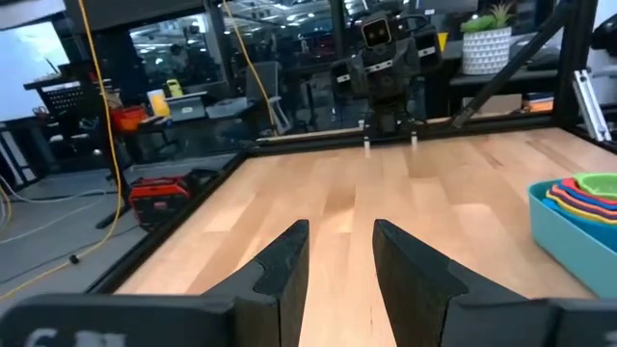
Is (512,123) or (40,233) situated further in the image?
(40,233)

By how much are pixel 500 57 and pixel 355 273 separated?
946mm

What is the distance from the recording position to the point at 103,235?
7.709 feet

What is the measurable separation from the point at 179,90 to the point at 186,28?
1.619m

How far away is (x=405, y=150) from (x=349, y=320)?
470 millimetres

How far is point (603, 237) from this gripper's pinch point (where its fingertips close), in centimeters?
28.7

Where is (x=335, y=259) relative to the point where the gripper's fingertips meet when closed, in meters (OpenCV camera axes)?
(0.019, 0.084, 0.276)

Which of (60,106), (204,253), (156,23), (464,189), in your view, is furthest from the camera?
(156,23)

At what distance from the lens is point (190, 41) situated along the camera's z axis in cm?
351.8

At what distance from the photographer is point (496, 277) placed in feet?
1.036

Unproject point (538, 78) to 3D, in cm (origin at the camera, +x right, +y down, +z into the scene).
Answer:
(65.9, -28.5, 89.4)

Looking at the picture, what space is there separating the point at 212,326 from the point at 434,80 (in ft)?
3.736

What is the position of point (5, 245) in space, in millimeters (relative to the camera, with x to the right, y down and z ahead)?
(-2442, 549, 2463)

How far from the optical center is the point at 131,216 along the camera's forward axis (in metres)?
2.598

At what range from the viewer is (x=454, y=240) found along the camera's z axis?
15.04 inches

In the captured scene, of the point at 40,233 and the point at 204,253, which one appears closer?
the point at 204,253

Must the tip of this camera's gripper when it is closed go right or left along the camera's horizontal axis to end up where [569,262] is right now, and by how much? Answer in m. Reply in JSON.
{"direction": "right", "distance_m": 0.235}

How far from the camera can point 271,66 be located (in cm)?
293.6

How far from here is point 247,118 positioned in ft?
7.470

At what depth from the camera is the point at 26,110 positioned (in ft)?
11.167

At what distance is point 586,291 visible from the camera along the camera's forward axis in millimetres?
280

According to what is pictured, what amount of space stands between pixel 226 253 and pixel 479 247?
1.065ft

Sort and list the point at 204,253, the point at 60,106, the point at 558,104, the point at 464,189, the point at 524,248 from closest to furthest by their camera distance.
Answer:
the point at 524,248
the point at 204,253
the point at 464,189
the point at 558,104
the point at 60,106

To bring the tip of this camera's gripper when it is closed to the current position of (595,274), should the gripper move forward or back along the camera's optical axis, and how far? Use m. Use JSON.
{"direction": "forward", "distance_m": 0.153}

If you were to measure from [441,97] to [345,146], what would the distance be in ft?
1.626

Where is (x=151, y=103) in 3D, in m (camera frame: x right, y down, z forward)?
(-1.144, -0.524, 2.222)

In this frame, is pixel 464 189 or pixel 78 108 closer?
pixel 464 189
